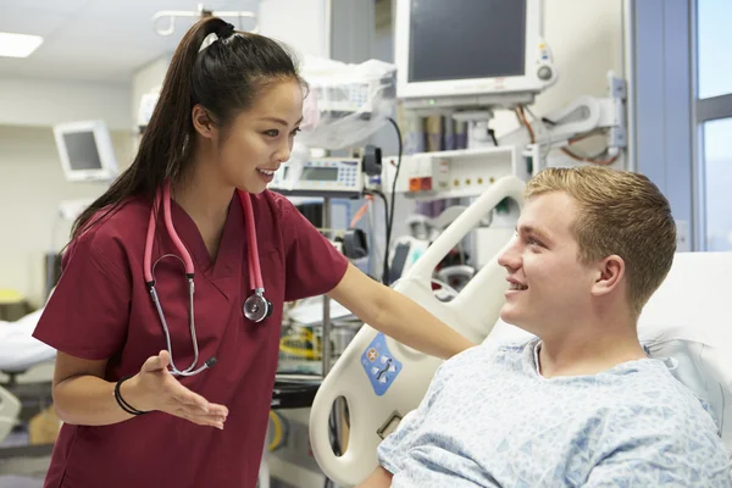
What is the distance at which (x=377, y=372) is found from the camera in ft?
5.74

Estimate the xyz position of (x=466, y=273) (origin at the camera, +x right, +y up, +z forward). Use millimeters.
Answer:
(360, -107, 2963)

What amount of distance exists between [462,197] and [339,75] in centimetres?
80

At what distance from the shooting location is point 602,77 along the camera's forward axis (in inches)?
128

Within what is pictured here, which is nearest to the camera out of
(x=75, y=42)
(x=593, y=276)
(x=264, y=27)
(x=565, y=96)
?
(x=593, y=276)

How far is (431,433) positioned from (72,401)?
0.58 metres

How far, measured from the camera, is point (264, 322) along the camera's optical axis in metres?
1.53

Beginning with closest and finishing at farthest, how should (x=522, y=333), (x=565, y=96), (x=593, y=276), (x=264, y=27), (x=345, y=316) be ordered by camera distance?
1. (x=593, y=276)
2. (x=522, y=333)
3. (x=345, y=316)
4. (x=565, y=96)
5. (x=264, y=27)

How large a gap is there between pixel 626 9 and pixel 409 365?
6.34 feet

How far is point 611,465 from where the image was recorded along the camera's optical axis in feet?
3.56

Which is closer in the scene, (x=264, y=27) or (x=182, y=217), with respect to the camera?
(x=182, y=217)

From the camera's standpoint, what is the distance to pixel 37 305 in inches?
368

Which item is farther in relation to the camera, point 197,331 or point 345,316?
point 345,316

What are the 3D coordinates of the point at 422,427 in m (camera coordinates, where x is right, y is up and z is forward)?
(0.10, -0.31, 1.41)

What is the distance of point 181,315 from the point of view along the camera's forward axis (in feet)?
4.67

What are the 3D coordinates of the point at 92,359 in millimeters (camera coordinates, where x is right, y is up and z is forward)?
(-454, -191, 1374)

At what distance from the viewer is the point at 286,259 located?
65.0 inches

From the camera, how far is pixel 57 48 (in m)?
7.25

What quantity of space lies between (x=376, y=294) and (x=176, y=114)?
53 cm

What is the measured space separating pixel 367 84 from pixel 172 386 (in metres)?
1.59

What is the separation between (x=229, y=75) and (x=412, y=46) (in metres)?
1.79

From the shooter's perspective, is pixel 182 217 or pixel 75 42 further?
pixel 75 42

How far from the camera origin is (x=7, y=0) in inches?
229
